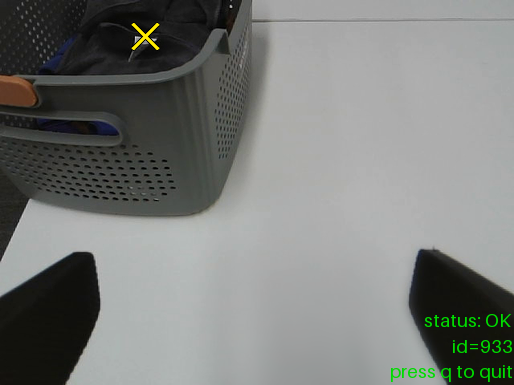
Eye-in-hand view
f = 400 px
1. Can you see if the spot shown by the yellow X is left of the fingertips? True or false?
True.
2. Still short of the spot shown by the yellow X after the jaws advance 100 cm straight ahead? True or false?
False.
